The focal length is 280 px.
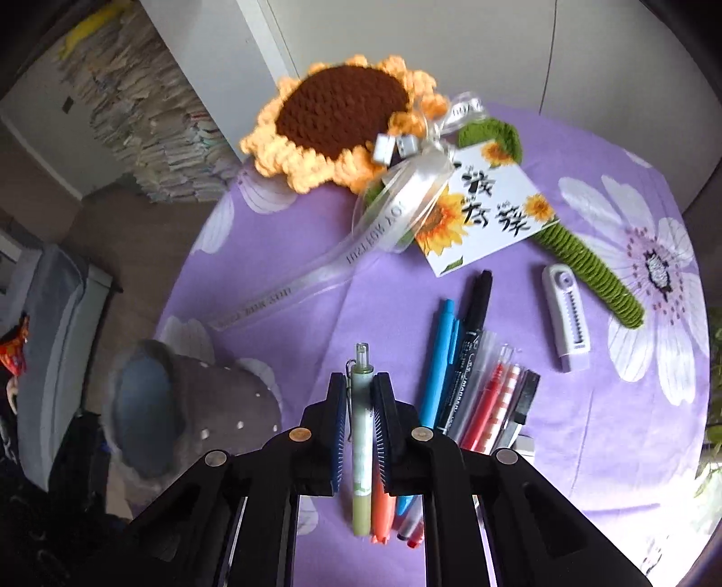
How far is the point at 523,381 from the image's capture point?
14.6 cm

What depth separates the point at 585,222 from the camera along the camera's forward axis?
180 mm

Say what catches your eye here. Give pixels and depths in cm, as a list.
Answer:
- card (488, 212): 17.0 cm
- pale green pen (362, 434): 12.0 cm

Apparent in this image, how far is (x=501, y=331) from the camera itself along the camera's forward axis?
16.9cm

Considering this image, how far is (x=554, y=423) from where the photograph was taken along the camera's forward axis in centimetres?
13.9

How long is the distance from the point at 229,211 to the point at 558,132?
398mm

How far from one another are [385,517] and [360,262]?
171 mm

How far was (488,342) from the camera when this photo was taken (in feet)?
0.542

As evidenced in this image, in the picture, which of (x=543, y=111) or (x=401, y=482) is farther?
(x=543, y=111)

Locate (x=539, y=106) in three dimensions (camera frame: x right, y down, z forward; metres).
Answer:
(0.359, -0.401, 0.354)

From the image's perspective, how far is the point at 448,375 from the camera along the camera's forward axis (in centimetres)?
16.3

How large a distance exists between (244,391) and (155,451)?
0.065 metres

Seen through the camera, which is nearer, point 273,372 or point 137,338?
point 273,372

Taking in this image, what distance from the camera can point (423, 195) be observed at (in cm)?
15.6

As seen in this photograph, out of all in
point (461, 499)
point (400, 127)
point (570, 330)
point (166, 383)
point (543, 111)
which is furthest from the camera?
point (543, 111)

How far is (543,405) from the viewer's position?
14.5 centimetres

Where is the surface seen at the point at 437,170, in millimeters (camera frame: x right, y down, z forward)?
(49, -87, 154)

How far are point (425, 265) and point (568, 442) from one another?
16.5 centimetres
